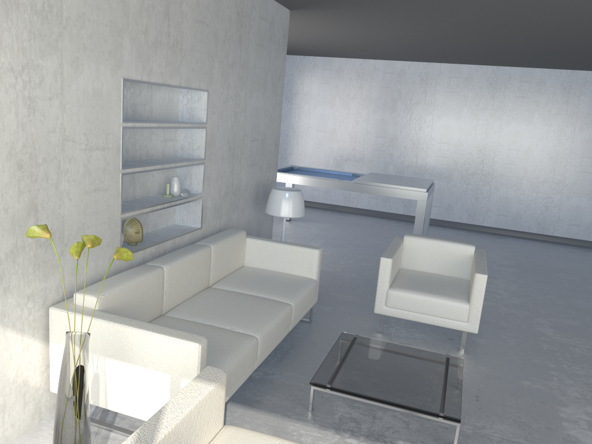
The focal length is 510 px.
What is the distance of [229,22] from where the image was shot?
3.70m

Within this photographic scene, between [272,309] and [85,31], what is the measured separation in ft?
6.00

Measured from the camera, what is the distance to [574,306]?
491 centimetres

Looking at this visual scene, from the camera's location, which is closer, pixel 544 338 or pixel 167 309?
pixel 167 309

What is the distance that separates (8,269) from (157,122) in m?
1.23

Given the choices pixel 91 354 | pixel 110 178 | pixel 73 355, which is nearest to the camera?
pixel 73 355

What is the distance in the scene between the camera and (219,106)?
375 centimetres

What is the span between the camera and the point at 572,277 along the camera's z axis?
5921 mm

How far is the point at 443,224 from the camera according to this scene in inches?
321

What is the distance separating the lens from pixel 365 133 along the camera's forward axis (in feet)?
27.3

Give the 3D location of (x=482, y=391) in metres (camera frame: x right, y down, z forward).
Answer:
(1.15, 1.04, 3.16)

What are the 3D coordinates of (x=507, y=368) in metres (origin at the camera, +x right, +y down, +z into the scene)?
(1.44, 1.00, 3.49)

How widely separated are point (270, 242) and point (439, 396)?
68.8 inches

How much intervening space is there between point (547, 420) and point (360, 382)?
1117 millimetres

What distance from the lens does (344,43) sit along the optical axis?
662 cm

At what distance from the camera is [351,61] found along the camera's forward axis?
8.20m

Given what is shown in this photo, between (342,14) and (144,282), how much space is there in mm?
3253

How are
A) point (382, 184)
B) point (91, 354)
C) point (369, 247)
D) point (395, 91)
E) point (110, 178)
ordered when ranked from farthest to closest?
point (395, 91) > point (369, 247) > point (382, 184) > point (110, 178) > point (91, 354)

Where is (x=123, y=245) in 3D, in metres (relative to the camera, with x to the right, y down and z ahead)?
(-1.06, 0.15, 3.13)

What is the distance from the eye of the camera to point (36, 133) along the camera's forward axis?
2.21 m

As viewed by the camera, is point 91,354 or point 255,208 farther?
point 255,208

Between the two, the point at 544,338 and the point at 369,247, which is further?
the point at 369,247

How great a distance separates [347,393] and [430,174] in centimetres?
599
